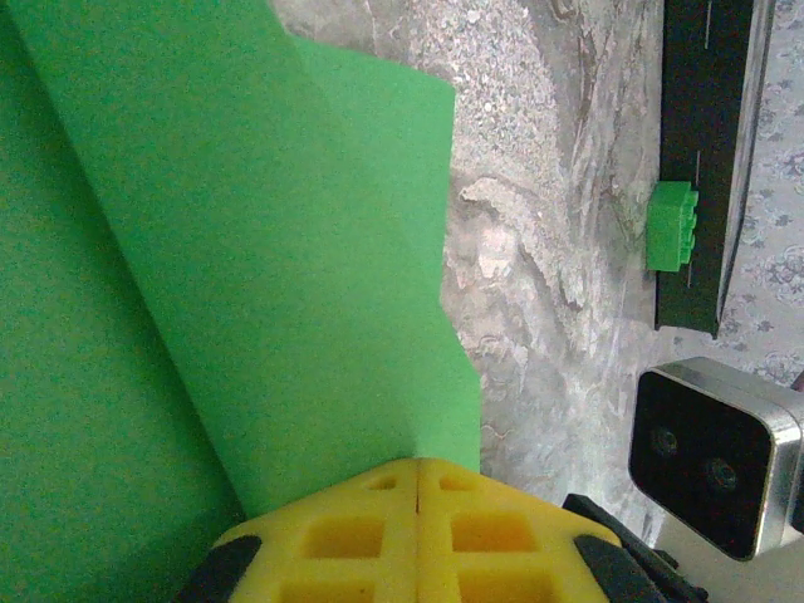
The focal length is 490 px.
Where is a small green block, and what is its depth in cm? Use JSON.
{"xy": [673, 200], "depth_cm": 29.7}
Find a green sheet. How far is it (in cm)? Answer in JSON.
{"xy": [280, 245], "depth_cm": 6.5}
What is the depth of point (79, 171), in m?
0.052
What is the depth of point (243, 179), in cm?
6.0
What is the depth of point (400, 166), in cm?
8.9
